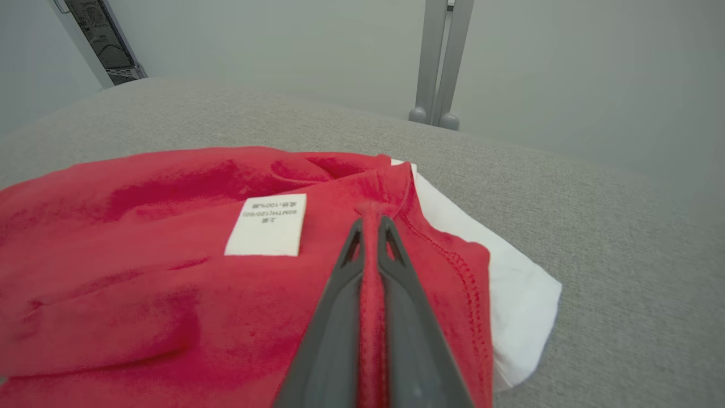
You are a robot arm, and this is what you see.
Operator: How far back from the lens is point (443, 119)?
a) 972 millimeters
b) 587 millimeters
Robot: b)
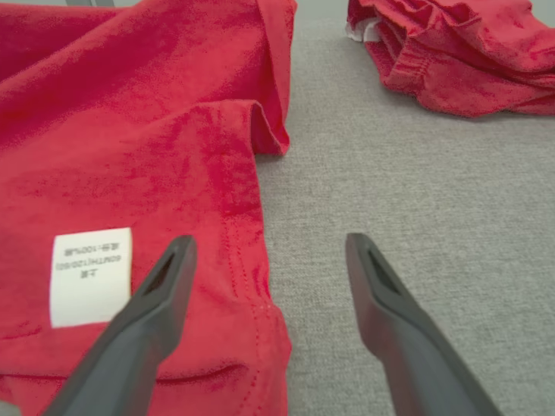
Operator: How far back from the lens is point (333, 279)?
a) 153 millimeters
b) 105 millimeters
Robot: a)
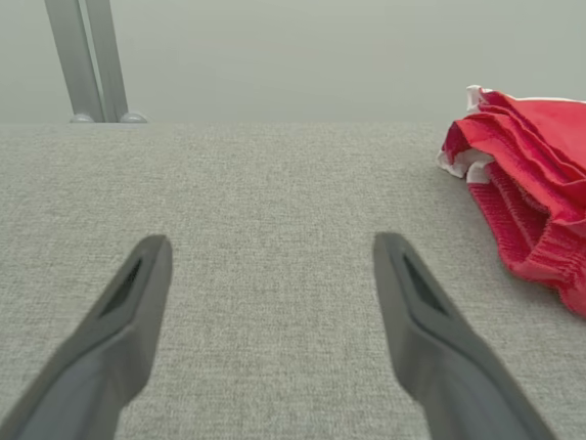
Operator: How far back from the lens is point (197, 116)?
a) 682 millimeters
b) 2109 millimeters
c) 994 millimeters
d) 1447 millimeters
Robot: a)
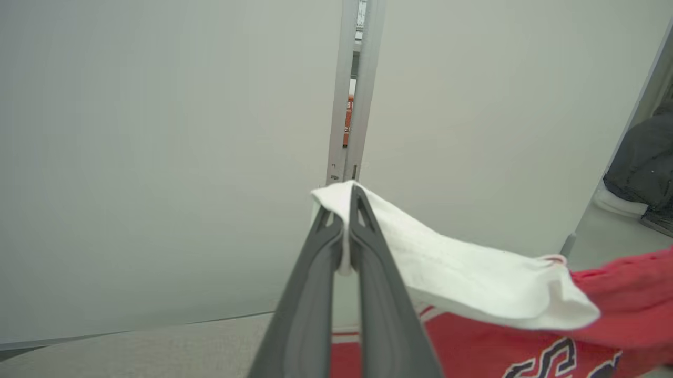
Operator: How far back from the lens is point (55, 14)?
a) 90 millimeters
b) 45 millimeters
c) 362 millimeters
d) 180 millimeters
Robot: c)
